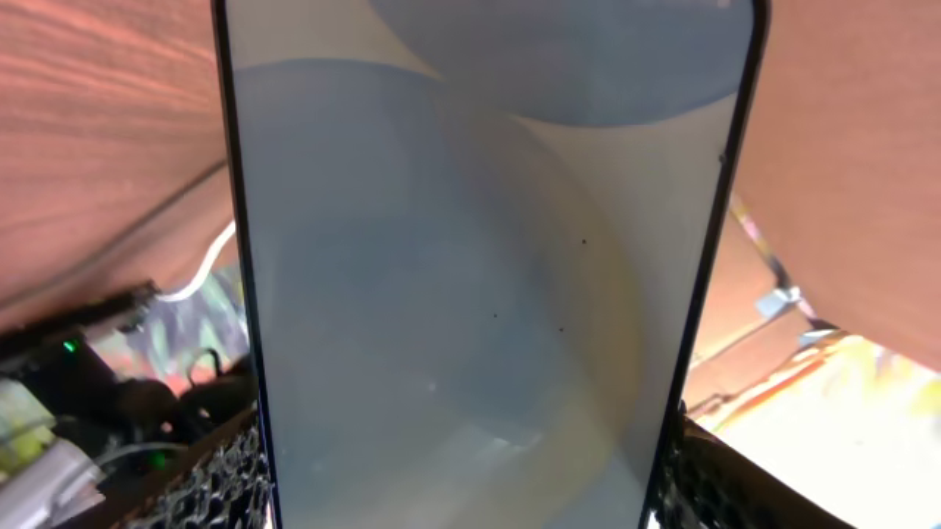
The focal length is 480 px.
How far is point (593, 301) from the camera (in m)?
0.083
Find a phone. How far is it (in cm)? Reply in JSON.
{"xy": [485, 144], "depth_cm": 7.3}
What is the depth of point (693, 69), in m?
0.072
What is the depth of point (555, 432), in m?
0.088
